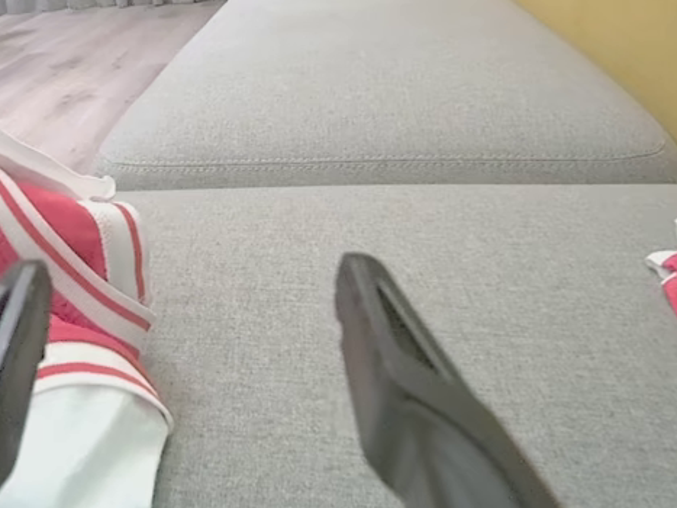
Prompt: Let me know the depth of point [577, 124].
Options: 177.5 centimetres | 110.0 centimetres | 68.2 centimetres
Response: 68.2 centimetres

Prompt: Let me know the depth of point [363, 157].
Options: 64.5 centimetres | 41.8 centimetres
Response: 64.5 centimetres

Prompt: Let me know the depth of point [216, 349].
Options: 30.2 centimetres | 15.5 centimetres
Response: 30.2 centimetres

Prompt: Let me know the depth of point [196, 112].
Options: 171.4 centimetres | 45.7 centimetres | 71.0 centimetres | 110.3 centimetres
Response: 71.0 centimetres

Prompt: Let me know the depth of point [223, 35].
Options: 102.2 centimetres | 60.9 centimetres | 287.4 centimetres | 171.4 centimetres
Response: 102.2 centimetres

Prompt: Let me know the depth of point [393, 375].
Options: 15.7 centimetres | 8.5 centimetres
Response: 8.5 centimetres

